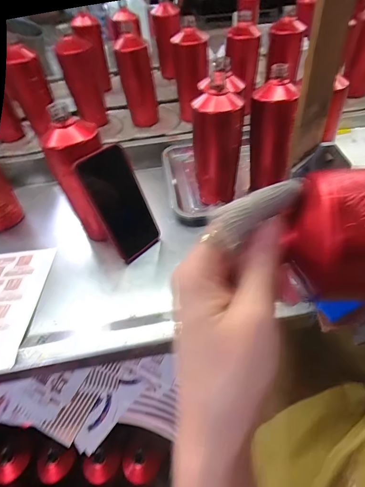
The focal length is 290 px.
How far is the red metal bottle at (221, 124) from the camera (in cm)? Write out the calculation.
Edges: (217, 60), (223, 204)
Real span ~ 24.0 cm
Span in the image = sqrt((223 - 217)**2 + (204 - 60)**2) = 144 px
Distance = focal length * real span / span in the image = 290 * 24.0 / 144 = 48.3 cm
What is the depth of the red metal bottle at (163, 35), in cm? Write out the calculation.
Edges: (163, 1), (171, 79)
Real span ~ 24.5 cm
Span in the image = sqrt((171 - 163)**2 + (79 - 1)**2) = 78 px
Distance = focal length * real span / span in the image = 290 * 24.5 / 78 = 91.1 cm
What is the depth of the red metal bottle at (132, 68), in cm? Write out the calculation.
Edges: (122, 8), (146, 128)
Real span ~ 28.6 cm
Span in the image = sqrt((146 - 122)**2 + (128 - 8)**2) = 122 px
Distance = focal length * real span / span in the image = 290 * 28.6 / 122 = 68.0 cm
